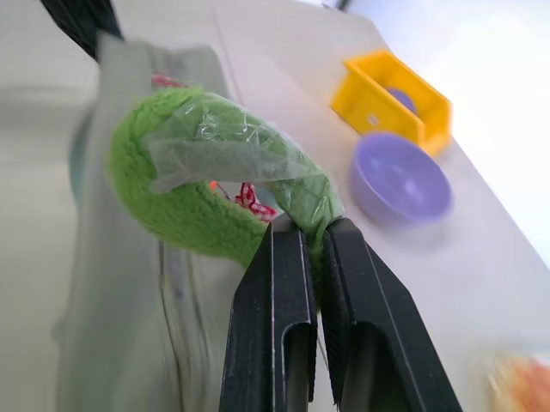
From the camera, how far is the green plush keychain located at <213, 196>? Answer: 3.7in
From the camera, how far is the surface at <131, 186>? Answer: 3.7in
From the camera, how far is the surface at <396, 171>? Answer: 17.9in
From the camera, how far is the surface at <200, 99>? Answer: 3.2in
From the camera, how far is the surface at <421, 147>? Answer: 18.9in
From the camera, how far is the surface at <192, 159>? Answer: 3.2in
